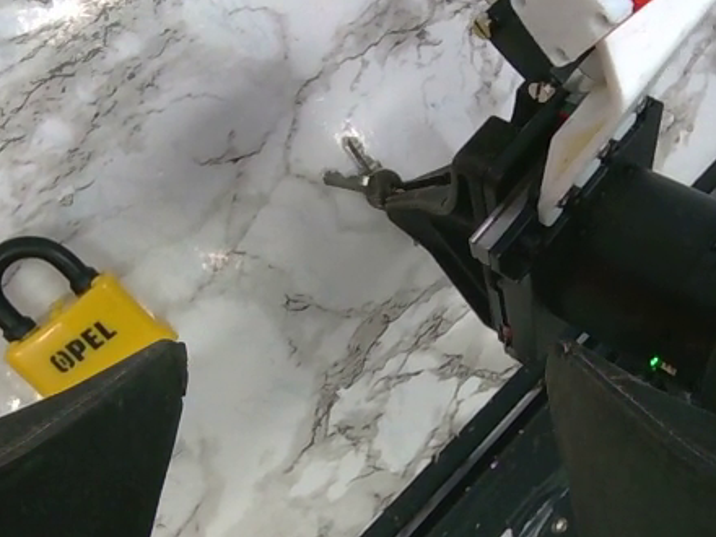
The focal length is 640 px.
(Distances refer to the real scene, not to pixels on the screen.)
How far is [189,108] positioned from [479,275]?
5.16 inches

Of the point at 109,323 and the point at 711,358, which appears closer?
the point at 711,358

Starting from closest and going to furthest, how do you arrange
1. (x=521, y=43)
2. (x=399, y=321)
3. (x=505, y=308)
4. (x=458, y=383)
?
1. (x=521, y=43)
2. (x=505, y=308)
3. (x=399, y=321)
4. (x=458, y=383)

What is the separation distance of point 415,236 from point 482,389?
4.49 inches

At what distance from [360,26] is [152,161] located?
109 millimetres

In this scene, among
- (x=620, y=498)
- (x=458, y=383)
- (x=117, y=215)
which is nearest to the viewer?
(x=620, y=498)

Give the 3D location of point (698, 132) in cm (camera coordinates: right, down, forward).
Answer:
(22.8, -9.1, 41.4)

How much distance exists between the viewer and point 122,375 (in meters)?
0.120

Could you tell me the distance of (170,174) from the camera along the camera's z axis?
0.252m

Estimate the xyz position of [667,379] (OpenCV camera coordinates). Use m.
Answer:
(0.091, 0.033, 0.181)

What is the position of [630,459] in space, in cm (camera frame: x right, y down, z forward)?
(4.2, 3.0, 9.6)

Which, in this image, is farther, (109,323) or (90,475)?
(109,323)

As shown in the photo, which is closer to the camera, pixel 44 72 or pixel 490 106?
pixel 44 72

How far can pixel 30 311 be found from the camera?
235mm

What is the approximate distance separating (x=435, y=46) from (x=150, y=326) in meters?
0.183

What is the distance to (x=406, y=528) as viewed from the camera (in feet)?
1.126

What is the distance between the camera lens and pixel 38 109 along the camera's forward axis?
0.226 m

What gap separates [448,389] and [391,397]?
0.036 m

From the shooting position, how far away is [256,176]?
26.9cm

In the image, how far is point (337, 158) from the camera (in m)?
0.286

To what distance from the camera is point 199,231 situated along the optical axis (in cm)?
26.1

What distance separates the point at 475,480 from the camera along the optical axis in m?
0.364

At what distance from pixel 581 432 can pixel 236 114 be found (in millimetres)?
192
